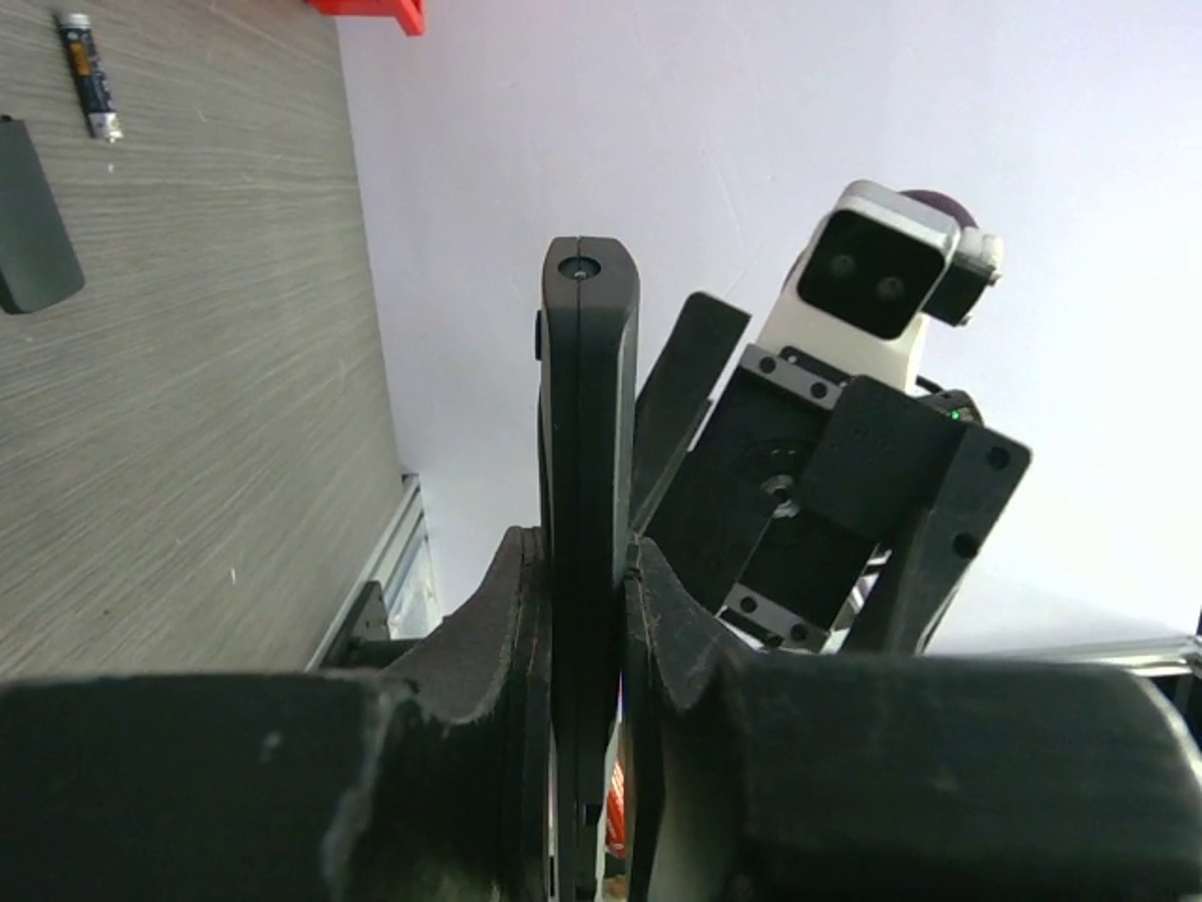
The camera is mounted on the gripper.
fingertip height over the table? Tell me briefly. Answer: The tips are 18.0 cm up.
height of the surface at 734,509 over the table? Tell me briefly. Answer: Its height is 23.2 cm.
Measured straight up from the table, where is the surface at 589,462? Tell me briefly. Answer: Its height is 18.2 cm.
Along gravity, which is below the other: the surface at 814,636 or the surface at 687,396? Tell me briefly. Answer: The surface at 687,396 is lower.
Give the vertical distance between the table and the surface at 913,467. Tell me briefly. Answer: It's 29.0 cm up.
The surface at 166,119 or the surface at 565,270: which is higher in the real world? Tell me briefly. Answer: It's the surface at 565,270.
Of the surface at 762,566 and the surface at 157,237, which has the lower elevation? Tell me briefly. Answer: It's the surface at 157,237.
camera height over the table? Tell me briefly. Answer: It's 18.1 cm up.
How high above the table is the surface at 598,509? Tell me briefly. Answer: Its height is 18.3 cm.
